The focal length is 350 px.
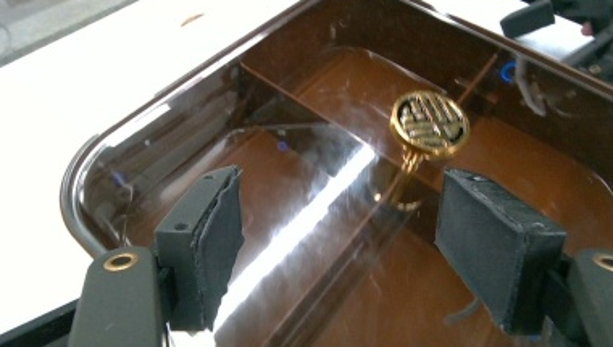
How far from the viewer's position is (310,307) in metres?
0.191

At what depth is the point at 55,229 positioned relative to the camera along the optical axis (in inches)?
8.39

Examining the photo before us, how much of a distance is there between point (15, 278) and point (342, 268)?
185 mm

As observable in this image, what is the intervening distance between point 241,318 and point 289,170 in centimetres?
9.8

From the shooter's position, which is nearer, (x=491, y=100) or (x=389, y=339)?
(x=389, y=339)

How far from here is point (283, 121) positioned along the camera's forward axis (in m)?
0.243

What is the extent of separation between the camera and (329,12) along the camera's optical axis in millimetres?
270

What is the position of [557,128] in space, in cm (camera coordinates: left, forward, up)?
(-17.3, 23.8, 3.1)

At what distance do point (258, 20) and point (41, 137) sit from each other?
21.1 centimetres

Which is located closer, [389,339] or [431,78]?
[389,339]

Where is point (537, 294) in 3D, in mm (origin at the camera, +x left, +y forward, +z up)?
(-44, 66, -23)

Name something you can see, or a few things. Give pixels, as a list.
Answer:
- gold round knob (429, 123)

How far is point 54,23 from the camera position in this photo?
4.124 feet

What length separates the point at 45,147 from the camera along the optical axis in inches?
9.70

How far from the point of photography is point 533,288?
6.6cm

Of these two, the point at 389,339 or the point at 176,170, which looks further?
the point at 176,170

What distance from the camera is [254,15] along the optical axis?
345 millimetres

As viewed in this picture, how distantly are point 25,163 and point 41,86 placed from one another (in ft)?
0.275
